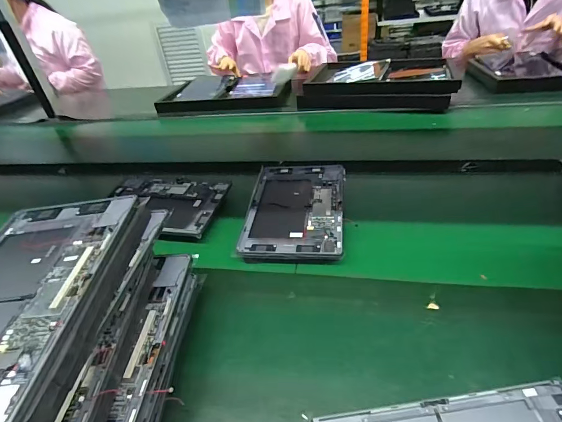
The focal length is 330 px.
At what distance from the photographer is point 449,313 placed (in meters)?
0.419

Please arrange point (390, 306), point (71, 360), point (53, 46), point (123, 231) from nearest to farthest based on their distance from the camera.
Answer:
point (71, 360) → point (123, 231) → point (390, 306) → point (53, 46)

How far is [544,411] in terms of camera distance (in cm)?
31.8

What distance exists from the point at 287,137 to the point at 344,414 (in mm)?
889

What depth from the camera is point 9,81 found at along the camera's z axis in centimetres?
185.2

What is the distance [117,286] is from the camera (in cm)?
32.1

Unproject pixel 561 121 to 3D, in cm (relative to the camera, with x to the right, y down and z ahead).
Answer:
(93.9, -30.0, 111.3)

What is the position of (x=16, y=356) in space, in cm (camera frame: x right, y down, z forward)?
(-20.1, 11.1, 25.3)

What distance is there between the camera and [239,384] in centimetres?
37.0

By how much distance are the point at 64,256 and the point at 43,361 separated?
0.117 m

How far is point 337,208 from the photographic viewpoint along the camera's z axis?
0.573 meters

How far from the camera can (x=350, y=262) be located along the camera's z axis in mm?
541

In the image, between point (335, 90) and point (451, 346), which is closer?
point (451, 346)

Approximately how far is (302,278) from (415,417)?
0.717ft

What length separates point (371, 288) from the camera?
0.455 meters

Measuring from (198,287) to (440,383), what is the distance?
0.300 metres

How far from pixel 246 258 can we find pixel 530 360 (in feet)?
1.219

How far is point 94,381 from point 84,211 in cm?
19.9

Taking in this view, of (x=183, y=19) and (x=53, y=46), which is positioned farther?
(x=53, y=46)

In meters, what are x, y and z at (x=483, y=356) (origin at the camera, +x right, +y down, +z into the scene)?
(0.230, 0.166, 0.379)

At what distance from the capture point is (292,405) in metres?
0.351

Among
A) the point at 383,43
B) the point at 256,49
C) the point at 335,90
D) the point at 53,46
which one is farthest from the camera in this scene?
the point at 383,43

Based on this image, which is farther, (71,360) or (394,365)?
(394,365)
